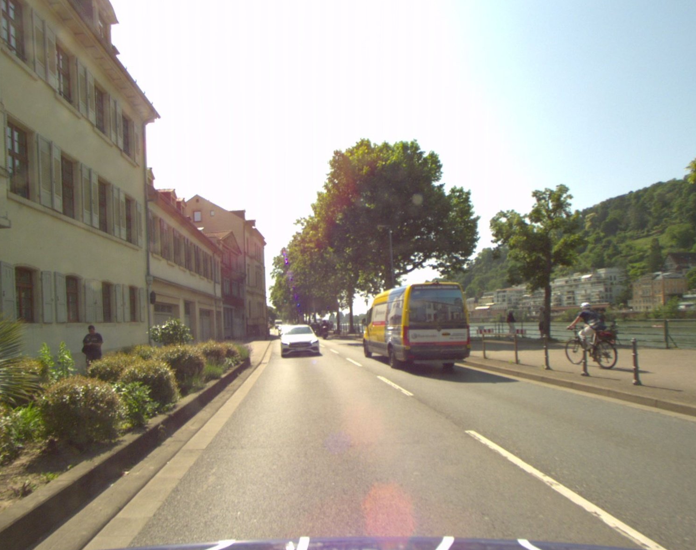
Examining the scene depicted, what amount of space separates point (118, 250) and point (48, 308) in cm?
507

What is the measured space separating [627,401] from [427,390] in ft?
12.2

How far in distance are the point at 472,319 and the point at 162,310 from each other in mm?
15816

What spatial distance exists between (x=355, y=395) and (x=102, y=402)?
5.81m

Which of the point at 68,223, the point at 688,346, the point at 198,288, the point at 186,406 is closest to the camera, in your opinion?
the point at 186,406

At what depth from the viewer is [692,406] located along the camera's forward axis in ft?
24.0

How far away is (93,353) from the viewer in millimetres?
11414

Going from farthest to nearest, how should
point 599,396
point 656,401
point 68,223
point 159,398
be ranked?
point 68,223 > point 599,396 > point 656,401 > point 159,398

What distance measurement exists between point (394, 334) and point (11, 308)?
10341 millimetres

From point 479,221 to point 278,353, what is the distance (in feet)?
61.9

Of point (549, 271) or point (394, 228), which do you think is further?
point (394, 228)

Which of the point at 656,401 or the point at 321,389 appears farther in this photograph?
the point at 321,389

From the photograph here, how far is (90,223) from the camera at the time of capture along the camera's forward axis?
1376 cm

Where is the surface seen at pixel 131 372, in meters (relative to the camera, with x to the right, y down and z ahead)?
(-3.90, 1.73, 7.15)

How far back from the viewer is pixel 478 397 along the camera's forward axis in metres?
8.89

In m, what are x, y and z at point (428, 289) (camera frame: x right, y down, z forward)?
(2.16, 0.46, 12.08)

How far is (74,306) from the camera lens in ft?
42.0

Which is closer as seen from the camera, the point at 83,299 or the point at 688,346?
the point at 83,299

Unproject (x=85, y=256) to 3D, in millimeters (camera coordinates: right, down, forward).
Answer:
(-8672, -611, 13377)

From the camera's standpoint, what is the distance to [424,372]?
13276mm

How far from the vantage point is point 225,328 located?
3645 cm

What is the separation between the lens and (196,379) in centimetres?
810

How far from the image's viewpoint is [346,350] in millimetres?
23217
